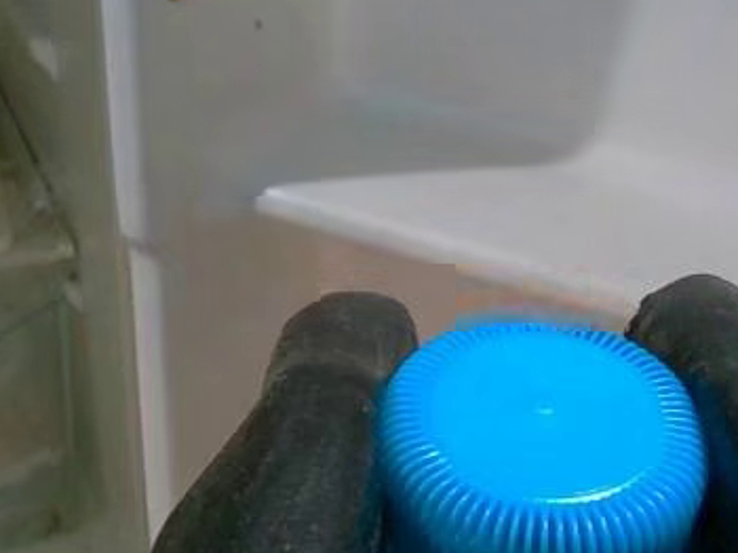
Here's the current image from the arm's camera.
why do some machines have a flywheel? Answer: it stores spinning energy and helps keep the machine's speed steady.
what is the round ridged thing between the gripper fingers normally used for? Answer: closing a bottle or jar
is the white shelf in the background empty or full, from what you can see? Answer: it looks empty
Now find how far the blue cap at column 540, row 484 is from the surface at column 159, row 452. Tell me briefly. Answer: 20.2 cm or so.
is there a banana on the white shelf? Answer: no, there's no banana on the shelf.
Is the surface at column 283, row 193 at a shallower depth than the surface at column 420, row 427? Answer: no
